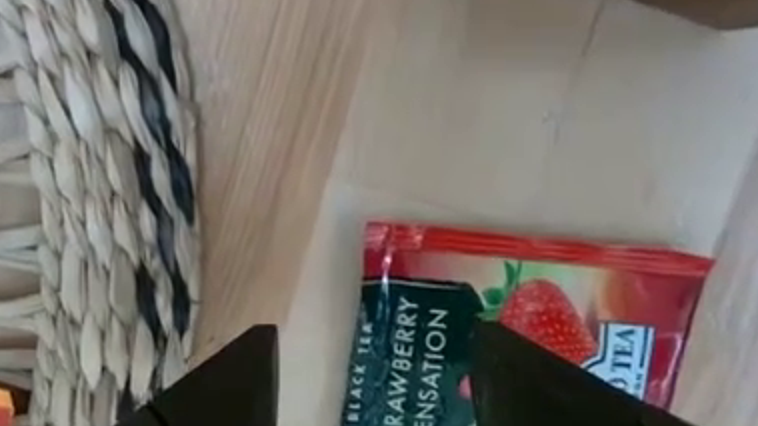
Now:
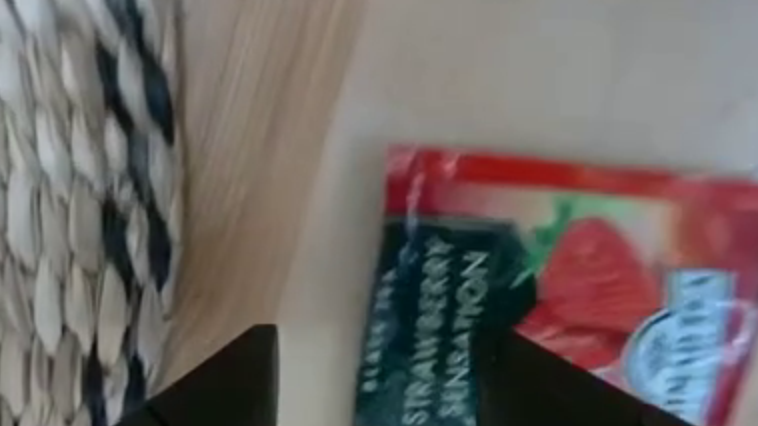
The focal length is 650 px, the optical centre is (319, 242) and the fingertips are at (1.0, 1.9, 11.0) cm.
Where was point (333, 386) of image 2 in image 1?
[321, 418]
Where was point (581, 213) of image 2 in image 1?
[526, 276]
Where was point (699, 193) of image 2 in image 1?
[623, 261]
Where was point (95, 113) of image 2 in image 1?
[131, 199]
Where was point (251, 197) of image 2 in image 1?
[254, 265]
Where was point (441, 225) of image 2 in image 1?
[410, 285]
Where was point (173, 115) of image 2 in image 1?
[193, 200]
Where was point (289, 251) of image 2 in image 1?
[284, 308]
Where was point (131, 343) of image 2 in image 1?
[157, 380]
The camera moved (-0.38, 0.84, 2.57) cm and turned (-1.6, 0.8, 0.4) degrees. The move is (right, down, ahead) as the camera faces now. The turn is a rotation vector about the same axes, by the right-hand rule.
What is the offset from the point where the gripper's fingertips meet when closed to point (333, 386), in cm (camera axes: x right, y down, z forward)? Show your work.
Match in image 1: (321, 418)
Lens distortion: small
Corrected for the turn = (321, 418) rotated by (1.6, -0.8, -0.4) degrees = (313, 399)
Shift in x = 313 - 333 = -20 px
Pixels from centre = 313 - 319 = -6 px
Depth = (focal length × move right - pixels from centre × move ahead) / shift = (650 × (-0.38) - (-6) × 2.57) / (-20) = (-247 - (-15.42)) / (-20) = -231.58 / (-20) = 11.6 cm
Right of the camera = (x - centre x) × depth / focal length = (333 - 319) × 11.6 / 650 = 0.2 cm
Down from the camera = (y - centre y) × depth / focal length = (386 - 242) × 11.6 / 650 = 2.6 cm
From the fingertips = (right, down, depth) - fingertips = (0.2, 2.6, 11.6) - (1.0, 1.9, 11.0) = (-0.8, 0.7, 0.6) cm
If I closed now, would that point be between the fingertips? yes
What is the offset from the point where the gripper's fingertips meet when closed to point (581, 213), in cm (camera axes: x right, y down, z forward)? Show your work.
Match in image 1: (526, 276)
Lens distortion: small
Corrected for the turn = (526, 276) rotated by (1.6, -0.8, -0.4) degrees = (516, 256)
Shift in x = 516 - 581 = -65 px
Pixels from centre = 516 - 319 = 197 px
Depth = (focal length × move right - pixels from centre × move ahead) / shift = (650 × (-0.38) - 197 × 2.57) / (-65) = (-247 - 506.29) / (-65) = -753.29 / (-65) = 11.6 cm
Right of the camera = (x - centre x) × depth / focal length = (581 - 319) × 11.6 / 650 = 4.7 cm
Down from the camera = (y - centre y) × depth / focal length = (213 - 242) × 11.6 / 650 = -0.5 cm
From the fingertips = (right, down, depth) - fingertips = (4.7, -0.5, 11.6) - (1.0, 1.9, 11.0) = (3.7, -2.4, 0.6) cm
If I closed now, would that point be between the fingertips? no
